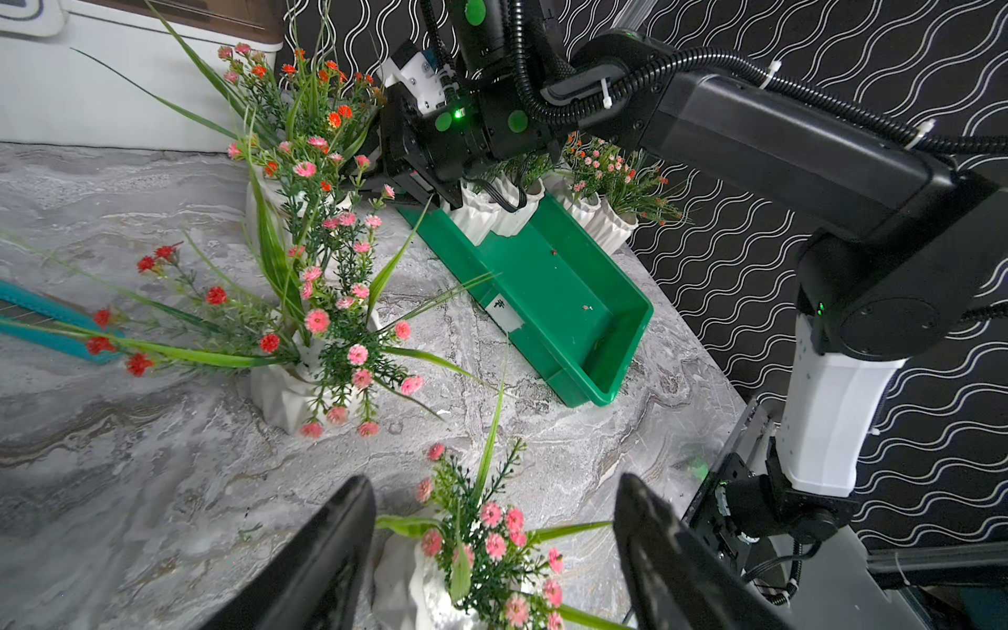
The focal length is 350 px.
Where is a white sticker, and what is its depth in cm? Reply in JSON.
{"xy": [499, 309], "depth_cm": 44.1}
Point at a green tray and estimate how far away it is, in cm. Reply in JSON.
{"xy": [558, 276], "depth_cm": 59.5}
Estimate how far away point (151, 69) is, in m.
0.292
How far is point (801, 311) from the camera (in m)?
0.327
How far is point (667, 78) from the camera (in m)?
0.233
